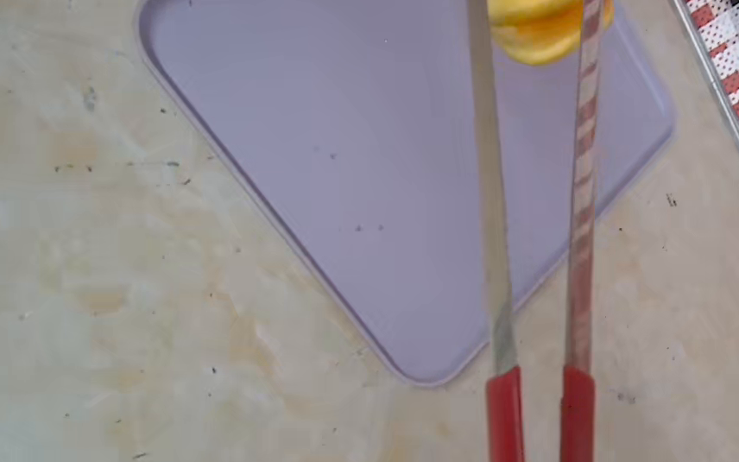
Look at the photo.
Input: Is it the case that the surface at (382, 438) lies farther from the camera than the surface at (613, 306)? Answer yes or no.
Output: no
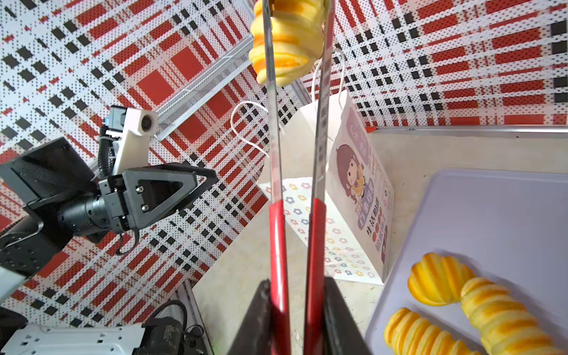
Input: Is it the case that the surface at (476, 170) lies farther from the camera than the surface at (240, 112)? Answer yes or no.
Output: no
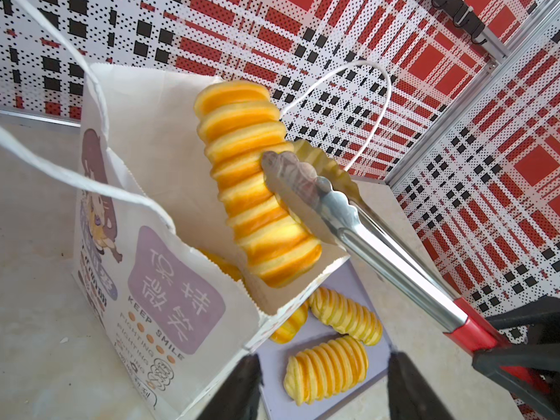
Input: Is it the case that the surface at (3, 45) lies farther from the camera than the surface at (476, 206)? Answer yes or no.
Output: no
